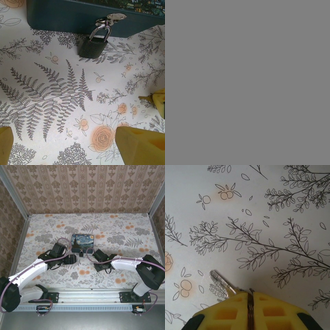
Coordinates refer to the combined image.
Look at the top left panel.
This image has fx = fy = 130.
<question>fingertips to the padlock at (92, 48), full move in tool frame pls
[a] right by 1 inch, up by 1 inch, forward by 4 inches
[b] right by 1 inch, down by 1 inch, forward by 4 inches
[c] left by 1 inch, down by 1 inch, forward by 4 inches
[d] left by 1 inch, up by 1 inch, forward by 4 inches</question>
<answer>a</answer>
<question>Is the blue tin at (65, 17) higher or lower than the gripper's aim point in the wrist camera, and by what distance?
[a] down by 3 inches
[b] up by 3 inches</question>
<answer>b</answer>
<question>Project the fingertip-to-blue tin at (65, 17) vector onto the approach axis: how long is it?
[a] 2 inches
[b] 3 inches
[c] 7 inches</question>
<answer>b</answer>
